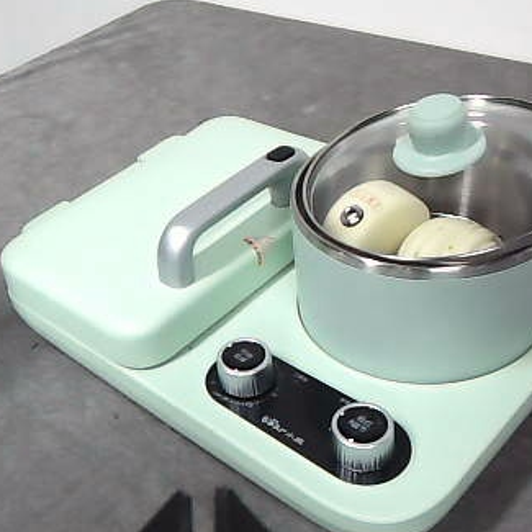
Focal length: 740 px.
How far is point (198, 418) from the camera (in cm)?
43.6
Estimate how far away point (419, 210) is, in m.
0.449
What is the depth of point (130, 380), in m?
0.475
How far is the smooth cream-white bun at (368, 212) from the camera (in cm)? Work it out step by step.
Actual size ≈ 4.5 cm
Opposite edges: (344, 194), (403, 238)
Size in pixels = √((403 - 344)² + (238 - 194)²) = 74 px
Depth = focal length · actual size / size in pixels = 740 · 4.5 / 74 = 45.0 cm
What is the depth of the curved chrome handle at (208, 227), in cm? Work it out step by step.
Actual size ≈ 12.9 cm
Opposite edges: (158, 269), (302, 152)
Size in pixels = √((302 - 158)² + (269 - 152)²) = 186 px
Depth = focal length · actual size / size in pixels = 740 · 12.9 / 186 = 51.3 cm
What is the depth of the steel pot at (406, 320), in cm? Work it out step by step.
Actual size ≈ 14.9 cm
Opposite edges: (451, 97), (524, 350)
Size in pixels = √((524 - 451)² + (350 - 97)²) = 263 px
Depth = focal length · actual size / size in pixels = 740 · 14.9 / 263 = 41.9 cm
